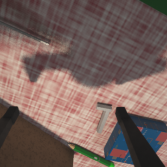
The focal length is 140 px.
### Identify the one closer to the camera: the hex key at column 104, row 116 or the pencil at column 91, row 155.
The hex key is nearer.

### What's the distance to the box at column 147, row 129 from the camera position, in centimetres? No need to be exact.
Around 21 centimetres.

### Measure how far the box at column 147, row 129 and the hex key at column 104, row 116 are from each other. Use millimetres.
They're about 65 millimetres apart.

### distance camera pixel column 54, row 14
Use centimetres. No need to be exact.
I'd say 16 centimetres.

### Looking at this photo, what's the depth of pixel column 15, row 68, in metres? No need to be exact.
0.19 metres.

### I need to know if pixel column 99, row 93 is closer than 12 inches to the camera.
Yes

